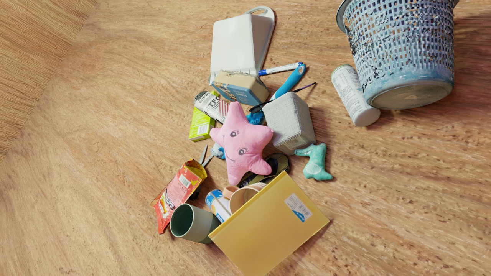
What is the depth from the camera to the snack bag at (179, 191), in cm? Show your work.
Opposite edges: (204, 168), (157, 229)
True span across the view ~ 21.9 cm
Span in pixels = sqrt((204 - 157)**2 + (229 - 168)**2) = 77 px
Focal length ~ 350 px
Distance from the camera = focal length * true span / span in pixels = 350 * 21.9 / 77 = 99.5 cm
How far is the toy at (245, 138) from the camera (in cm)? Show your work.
Opposite edges: (235, 101), (235, 185)
True span across the view ~ 19.9 cm
Span in pixels = 185 - 101 = 84 px
Distance from the camera = focal length * true span / span in pixels = 350 * 19.9 / 84 = 82.9 cm
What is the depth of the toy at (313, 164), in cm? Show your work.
Opposite edges: (311, 144), (319, 180)
True span across the view ~ 8.3 cm
Span in pixels = sqrt((319 - 311)**2 + (180 - 144)**2) = 37 px
Distance from the camera = focal length * true span / span in pixels = 350 * 8.3 / 37 = 78.5 cm
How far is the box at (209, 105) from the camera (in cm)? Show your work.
Opposite edges: (196, 96), (226, 115)
True span across the view ~ 10.8 cm
Span in pixels = sqrt((226 - 196)**2 + (115 - 96)**2) = 36 px
Distance from the camera = focal length * true span / span in pixels = 350 * 10.8 / 36 = 105.0 cm
